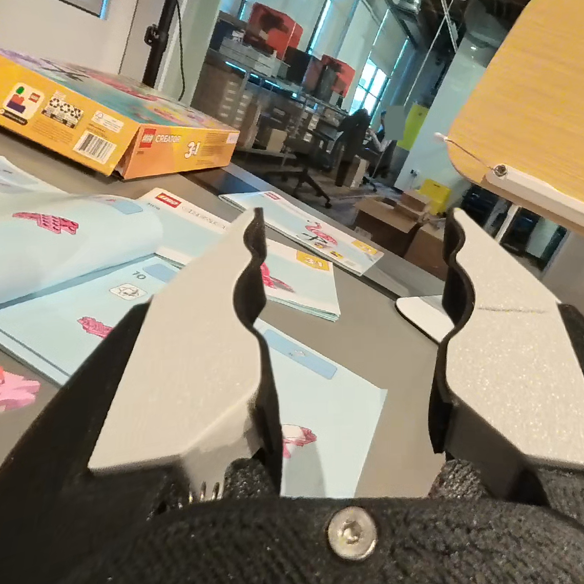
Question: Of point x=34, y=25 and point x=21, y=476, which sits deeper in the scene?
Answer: Point x=34, y=25

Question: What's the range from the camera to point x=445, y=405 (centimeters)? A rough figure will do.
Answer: 7 centimetres

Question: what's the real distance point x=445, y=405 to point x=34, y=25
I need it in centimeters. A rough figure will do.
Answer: 361 centimetres

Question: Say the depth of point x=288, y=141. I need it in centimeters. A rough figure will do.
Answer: 415 centimetres

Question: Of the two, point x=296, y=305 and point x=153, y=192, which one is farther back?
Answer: Point x=153, y=192

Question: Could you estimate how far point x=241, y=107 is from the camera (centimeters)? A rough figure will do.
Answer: 380 centimetres

